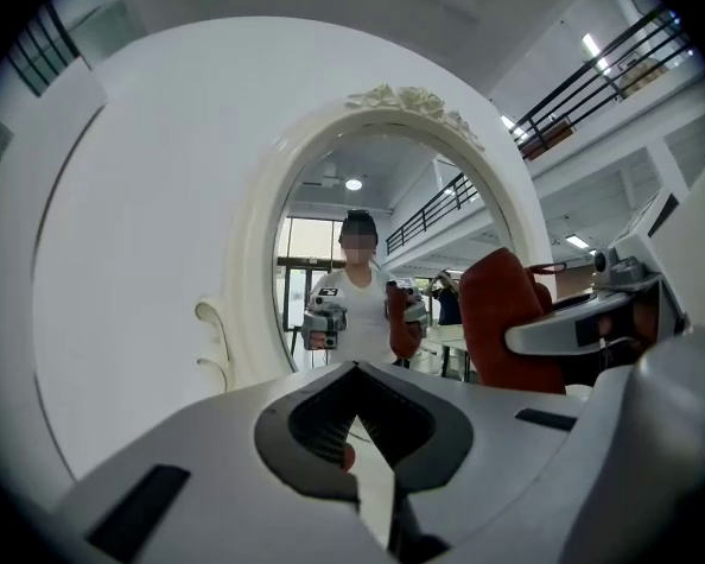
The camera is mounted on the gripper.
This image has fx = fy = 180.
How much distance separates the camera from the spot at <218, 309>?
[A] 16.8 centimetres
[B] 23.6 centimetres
[A]

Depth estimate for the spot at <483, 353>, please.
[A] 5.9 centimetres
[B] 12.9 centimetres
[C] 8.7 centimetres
[B]

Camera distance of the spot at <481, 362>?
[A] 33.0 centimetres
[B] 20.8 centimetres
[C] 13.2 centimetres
[C]

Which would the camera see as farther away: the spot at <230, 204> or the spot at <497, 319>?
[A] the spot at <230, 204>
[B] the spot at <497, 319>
[A]

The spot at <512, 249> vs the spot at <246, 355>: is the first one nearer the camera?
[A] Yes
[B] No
[B]

